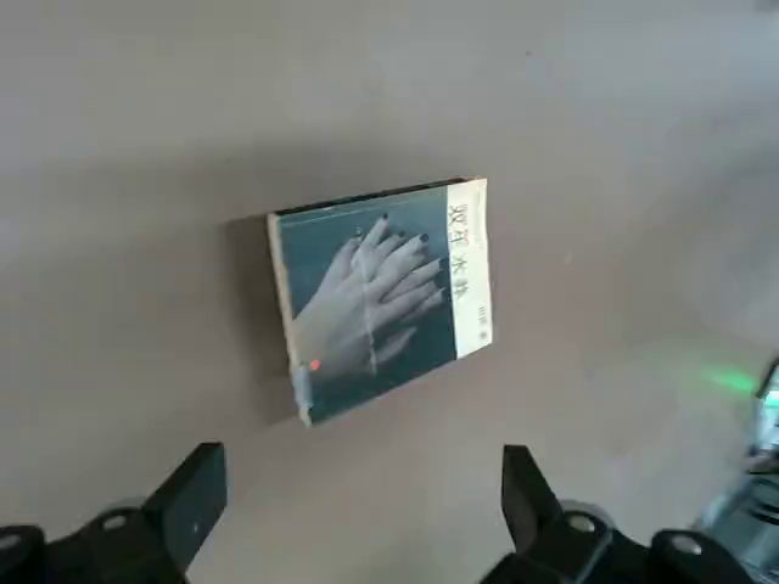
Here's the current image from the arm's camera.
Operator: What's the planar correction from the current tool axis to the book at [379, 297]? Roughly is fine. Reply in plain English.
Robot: The sideways and vertical offset from the gripper's axis to the book at [379, 297] is 0.01 meters to the left and 0.02 meters up.
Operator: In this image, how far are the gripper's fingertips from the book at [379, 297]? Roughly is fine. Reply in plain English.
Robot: The book at [379, 297] sits 0.23 meters from the gripper's fingertips.
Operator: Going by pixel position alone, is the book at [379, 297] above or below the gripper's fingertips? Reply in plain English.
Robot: The book at [379, 297] appears above the gripper's fingertips in the image.
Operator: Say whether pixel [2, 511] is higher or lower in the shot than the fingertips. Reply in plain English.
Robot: Pixel [2, 511] is lower in the shot.
